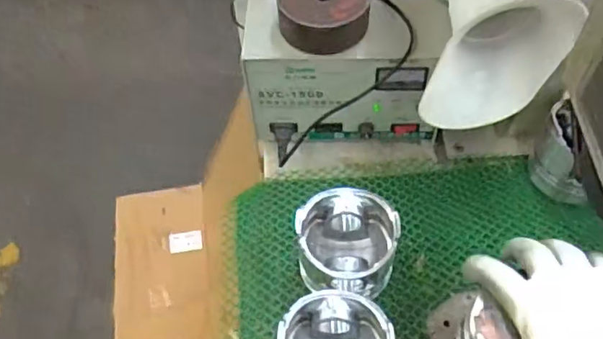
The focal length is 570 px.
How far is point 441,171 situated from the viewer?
2.130ft

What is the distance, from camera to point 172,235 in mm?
1504

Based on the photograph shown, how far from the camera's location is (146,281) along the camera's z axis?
4.760ft

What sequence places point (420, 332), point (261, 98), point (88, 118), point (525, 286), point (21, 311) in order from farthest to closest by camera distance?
1. point (88, 118)
2. point (21, 311)
3. point (261, 98)
4. point (420, 332)
5. point (525, 286)

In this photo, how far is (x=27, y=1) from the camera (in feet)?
6.574

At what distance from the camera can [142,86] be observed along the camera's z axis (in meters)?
2.006

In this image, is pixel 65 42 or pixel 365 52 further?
pixel 65 42

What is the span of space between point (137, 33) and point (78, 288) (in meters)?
1.001

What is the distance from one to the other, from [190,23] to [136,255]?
98.3 cm

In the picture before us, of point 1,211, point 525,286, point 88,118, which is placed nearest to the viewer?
point 525,286

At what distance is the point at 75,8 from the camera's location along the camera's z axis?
2026 mm

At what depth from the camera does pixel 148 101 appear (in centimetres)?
200.6

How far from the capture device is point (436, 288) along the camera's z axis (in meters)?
0.562

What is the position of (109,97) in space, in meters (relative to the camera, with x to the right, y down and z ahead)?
(-0.665, -0.249, 1.972)

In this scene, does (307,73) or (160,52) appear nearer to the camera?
(307,73)

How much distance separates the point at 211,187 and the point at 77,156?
592mm

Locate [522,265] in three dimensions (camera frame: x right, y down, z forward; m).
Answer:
(0.172, 0.075, 0.451)

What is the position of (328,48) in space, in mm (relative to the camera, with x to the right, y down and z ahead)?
(26, -116, 552)

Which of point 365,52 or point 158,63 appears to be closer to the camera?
point 365,52

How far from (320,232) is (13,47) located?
178.4 cm

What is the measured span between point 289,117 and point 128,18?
1607 millimetres

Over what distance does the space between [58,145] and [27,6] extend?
1.758ft

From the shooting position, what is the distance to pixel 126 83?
1998mm
